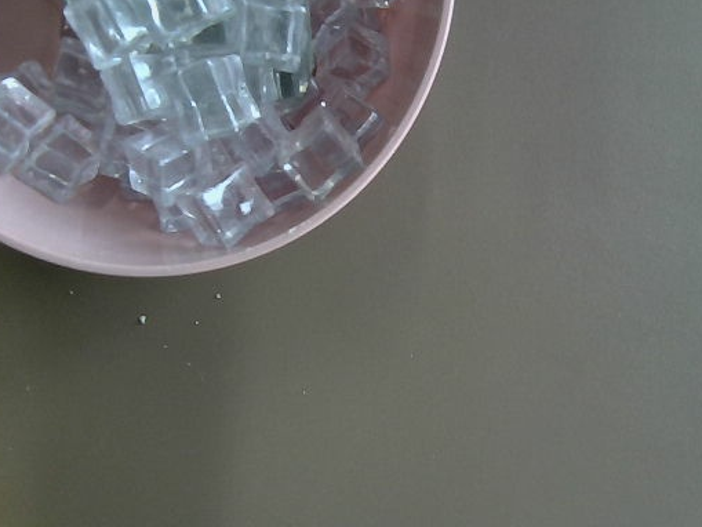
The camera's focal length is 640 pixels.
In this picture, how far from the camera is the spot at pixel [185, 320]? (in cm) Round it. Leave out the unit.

31

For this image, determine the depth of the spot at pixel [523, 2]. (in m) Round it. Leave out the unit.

0.30

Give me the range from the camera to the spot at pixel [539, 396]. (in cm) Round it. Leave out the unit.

31

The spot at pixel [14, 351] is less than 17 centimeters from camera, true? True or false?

False.

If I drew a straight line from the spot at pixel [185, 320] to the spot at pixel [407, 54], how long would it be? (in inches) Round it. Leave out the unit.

6

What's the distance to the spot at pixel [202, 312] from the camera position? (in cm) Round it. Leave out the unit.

31

